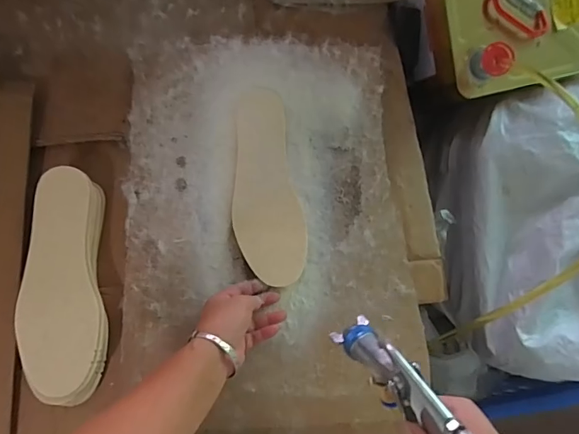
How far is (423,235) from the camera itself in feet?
1.97

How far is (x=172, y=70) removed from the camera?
1.956ft

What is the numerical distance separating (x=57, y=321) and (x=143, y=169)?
0.708 ft

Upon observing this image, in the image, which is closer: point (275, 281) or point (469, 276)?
point (275, 281)

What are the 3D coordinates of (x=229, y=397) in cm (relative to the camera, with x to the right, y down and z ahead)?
(-7.6, 22.3, 53.2)

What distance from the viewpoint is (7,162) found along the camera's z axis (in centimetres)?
54.9

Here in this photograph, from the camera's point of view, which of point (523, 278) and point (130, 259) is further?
point (523, 278)

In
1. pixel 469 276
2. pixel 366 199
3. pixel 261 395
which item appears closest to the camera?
pixel 261 395

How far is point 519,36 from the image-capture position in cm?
64.7

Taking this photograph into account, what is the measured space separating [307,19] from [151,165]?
348 mm

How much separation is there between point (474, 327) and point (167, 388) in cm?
46.4

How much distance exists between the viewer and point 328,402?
53.4 cm

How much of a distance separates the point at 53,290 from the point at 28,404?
14.4cm

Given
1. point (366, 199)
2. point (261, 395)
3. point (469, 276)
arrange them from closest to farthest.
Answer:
point (261, 395) → point (366, 199) → point (469, 276)

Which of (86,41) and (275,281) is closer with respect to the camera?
(275,281)

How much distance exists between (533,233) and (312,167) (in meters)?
0.33

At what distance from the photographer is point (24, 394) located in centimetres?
51.3

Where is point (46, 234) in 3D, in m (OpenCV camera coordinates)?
(-0.301, 0.021, 0.519)

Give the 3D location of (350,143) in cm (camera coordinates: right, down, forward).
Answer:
(8.4, -10.3, 60.6)

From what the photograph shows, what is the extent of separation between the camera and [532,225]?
628mm

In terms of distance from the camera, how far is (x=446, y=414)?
249mm

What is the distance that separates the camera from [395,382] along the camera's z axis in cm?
27.6

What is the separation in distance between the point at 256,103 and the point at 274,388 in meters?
0.38
